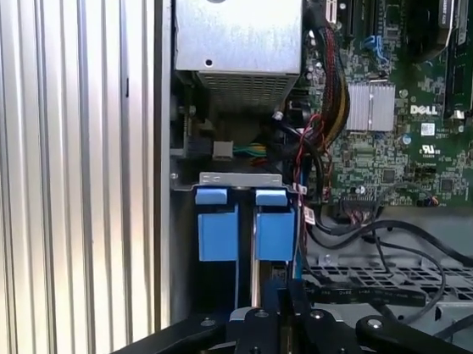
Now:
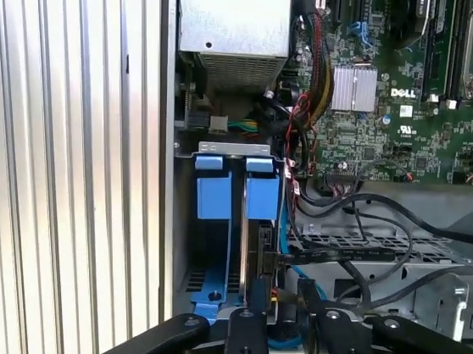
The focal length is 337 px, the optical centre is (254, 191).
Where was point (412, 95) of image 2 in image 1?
[433, 112]
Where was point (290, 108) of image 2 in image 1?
[301, 130]
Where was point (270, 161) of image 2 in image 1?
[283, 193]
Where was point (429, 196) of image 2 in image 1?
[457, 221]
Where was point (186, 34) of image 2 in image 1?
[182, 51]
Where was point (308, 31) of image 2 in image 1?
[320, 47]
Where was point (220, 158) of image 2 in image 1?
[225, 191]
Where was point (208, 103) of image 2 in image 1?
[211, 127]
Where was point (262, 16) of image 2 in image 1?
[269, 28]
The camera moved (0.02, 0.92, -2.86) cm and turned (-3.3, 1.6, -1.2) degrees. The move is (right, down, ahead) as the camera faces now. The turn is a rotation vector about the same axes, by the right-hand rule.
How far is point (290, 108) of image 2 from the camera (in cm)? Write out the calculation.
Match in image 1: (301, 130)
Lens distortion: small
With the camera's turn undone = (301, 130) rotated by (3.3, -1.6, 1.2) degrees = (293, 111)
Disparity in x = 293 - 290 = 3 px, too small to triangulate
Estimated depth ≈ 30.2 cm
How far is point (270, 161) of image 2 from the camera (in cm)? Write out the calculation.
Match in image 1: (283, 193)
Lens distortion: small
With the camera's turn undone = (283, 193) rotated by (3.3, -1.6, 1.2) degrees = (274, 174)
Disparity in y = 174 - 161 = 13 px
Pixels from centre = 174 - 191 = -17 px
Depth = (focal length · move down - pixels from centre · move ahead) / disparity = (337 · 0.92 - (-17) · (-2.86)) / 13 = (310.04 - 48.62) / 13 = 261.42 / 13 = 20.1 cm
